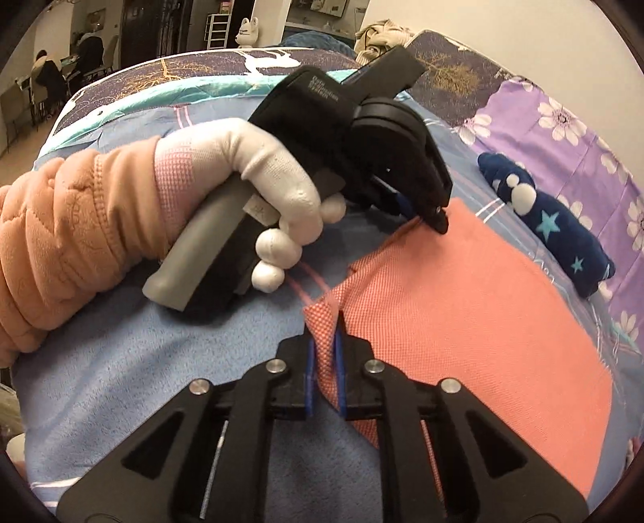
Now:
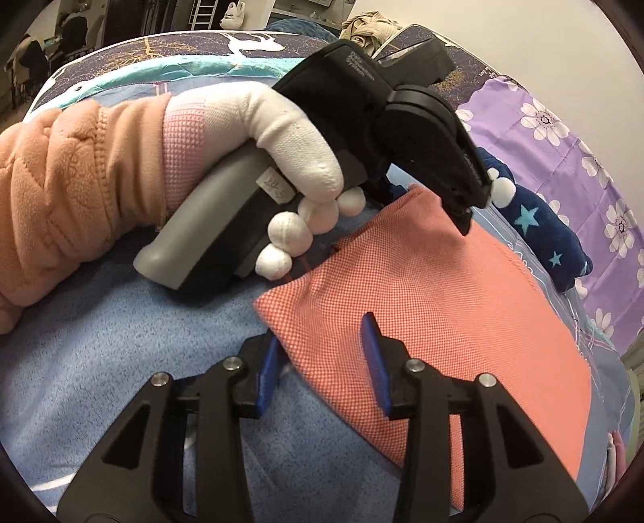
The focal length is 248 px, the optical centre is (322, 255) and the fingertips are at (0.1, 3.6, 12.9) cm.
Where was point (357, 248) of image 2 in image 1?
[372, 269]
